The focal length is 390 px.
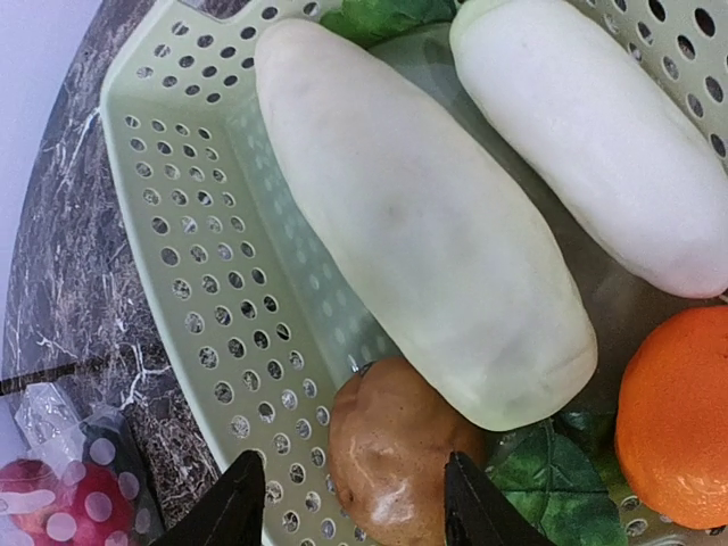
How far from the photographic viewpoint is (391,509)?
0.393 ft

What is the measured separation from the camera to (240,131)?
20.9 cm

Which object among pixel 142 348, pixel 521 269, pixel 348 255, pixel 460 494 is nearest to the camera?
pixel 460 494

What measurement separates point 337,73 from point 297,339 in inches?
4.90

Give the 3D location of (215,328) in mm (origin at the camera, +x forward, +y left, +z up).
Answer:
(156, 58, -23)

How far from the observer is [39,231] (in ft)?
1.28

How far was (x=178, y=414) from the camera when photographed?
0.27 m

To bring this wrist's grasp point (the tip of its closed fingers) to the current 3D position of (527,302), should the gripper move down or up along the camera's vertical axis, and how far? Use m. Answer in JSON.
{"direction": "up", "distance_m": 0.044}

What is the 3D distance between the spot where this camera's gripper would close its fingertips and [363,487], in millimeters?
41

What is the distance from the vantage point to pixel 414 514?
11.8cm

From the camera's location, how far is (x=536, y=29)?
96mm

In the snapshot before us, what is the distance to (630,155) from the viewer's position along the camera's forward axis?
8.8 centimetres

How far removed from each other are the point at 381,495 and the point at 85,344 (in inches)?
14.33

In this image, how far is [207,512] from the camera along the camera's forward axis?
0.06 metres

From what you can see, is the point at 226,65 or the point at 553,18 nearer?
the point at 553,18

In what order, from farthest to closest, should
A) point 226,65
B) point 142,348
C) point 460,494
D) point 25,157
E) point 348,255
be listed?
point 25,157 → point 142,348 → point 226,65 → point 348,255 → point 460,494

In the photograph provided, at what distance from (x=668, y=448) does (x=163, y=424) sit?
1.088ft

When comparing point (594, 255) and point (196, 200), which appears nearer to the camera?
point (594, 255)

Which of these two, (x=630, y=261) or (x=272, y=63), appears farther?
(x=272, y=63)

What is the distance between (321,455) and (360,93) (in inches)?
5.86

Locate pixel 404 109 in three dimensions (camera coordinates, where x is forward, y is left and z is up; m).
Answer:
(0.112, -0.016, 0.050)

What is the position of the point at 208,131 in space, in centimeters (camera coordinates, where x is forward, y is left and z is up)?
(20.0, 8.2, 8.0)

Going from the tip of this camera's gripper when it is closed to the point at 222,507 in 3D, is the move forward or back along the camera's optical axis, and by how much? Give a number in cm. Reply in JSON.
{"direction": "back", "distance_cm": 2.8}

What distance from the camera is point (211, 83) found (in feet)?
0.58

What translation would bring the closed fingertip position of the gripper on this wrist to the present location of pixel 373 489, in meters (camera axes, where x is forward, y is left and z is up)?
(0.030, -0.007, -0.024)

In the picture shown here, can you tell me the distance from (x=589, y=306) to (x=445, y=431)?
0.08 m

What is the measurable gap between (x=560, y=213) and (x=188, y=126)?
18.7cm
